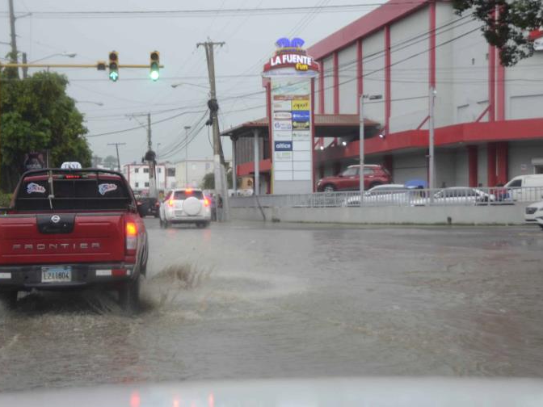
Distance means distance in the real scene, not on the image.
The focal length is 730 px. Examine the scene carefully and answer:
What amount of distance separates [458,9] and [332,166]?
47691mm

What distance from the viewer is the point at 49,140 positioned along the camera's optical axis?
35814mm

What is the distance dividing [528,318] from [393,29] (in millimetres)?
47341

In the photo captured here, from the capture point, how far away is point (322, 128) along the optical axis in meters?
53.8

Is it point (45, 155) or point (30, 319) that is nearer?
point (30, 319)

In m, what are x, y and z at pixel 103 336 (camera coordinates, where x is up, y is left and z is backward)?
(-1.40, 1.77, -7.64)

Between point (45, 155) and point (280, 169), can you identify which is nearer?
point (45, 155)

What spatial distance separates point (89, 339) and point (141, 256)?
1963 mm

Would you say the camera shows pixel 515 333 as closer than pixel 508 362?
No

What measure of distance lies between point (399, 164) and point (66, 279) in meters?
48.0

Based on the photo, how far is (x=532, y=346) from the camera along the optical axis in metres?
7.31

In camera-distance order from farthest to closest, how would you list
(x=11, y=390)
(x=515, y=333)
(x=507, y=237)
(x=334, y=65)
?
1. (x=334, y=65)
2. (x=507, y=237)
3. (x=515, y=333)
4. (x=11, y=390)

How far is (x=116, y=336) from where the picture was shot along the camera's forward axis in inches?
300

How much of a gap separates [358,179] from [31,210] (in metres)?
32.5

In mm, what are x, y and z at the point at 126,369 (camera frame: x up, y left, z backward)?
(-1415, 1236, -6200)

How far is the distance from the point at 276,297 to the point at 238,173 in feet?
207

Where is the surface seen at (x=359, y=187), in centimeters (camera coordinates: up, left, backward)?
(90, -501, -4201)

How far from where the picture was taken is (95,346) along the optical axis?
7147 mm

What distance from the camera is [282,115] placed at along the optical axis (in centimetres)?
4122

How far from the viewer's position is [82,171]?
10.4m

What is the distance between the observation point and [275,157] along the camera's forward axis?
41.1m

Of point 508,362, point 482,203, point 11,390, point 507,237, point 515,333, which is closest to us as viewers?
point 11,390

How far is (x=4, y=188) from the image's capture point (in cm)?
3859
